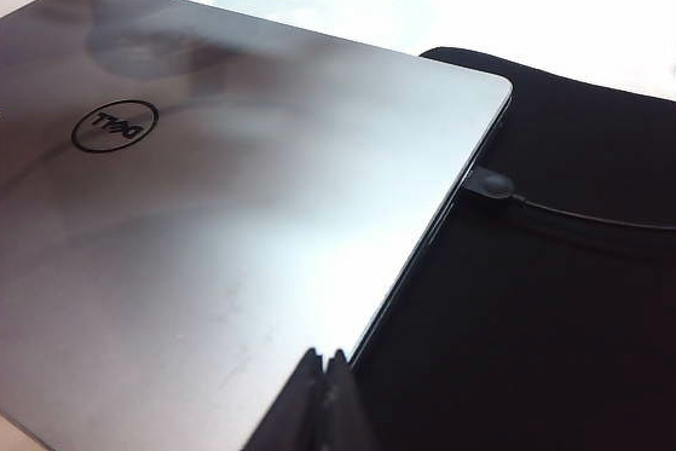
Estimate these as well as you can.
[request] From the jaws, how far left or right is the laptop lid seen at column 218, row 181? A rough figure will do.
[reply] Left by 6 centimetres
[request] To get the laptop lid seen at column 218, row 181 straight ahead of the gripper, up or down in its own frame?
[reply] Down
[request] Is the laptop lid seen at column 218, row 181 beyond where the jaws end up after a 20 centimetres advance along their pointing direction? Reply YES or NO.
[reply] NO
